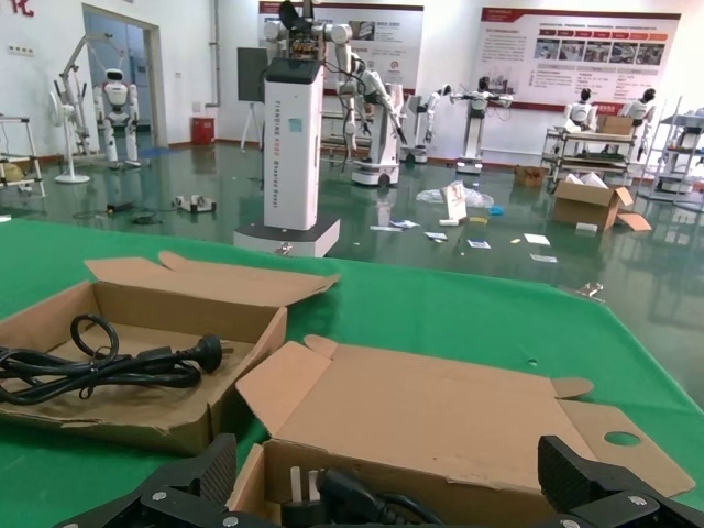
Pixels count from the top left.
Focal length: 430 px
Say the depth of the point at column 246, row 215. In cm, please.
It's about 410.0 centimeters away.
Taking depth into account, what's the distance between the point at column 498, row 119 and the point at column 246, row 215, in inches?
Roughly 177.0 inches.
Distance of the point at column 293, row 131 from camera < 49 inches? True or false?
false
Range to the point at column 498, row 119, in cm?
It's roughly 663.4 centimeters from the lens.
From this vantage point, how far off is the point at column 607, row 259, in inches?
Maybe 136.3 inches.
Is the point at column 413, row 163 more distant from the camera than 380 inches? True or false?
false
